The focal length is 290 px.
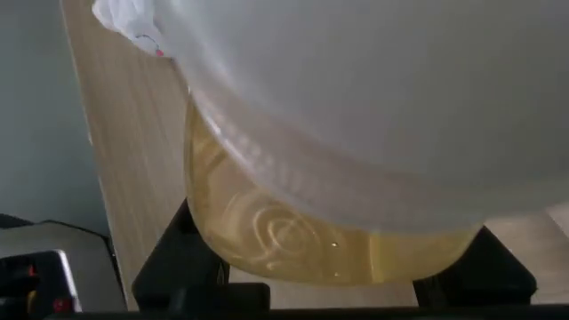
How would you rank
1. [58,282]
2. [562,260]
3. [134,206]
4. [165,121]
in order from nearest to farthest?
[562,260] < [134,206] < [165,121] < [58,282]

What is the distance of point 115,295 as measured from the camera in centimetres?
78.4

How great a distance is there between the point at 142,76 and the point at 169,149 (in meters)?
0.146

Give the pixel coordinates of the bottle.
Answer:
(293,240)

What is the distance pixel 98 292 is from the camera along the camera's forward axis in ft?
2.475

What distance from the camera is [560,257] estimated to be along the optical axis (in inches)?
9.56

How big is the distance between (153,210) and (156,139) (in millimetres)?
109

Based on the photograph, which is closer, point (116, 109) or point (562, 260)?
point (562, 260)

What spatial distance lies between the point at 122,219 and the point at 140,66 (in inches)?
10.40

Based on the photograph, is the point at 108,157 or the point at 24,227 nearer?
the point at 108,157

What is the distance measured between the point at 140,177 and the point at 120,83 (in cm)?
16.9

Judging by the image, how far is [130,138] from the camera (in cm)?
40.9

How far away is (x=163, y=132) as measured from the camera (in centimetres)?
43.2

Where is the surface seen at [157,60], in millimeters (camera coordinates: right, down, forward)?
(-217, -167, 498)

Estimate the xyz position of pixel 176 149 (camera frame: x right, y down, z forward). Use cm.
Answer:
(-15.7, -1.1, 42.5)

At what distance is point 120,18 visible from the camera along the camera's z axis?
1.486 feet

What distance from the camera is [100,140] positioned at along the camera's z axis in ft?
1.288

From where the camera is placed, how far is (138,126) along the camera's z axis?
1.386ft
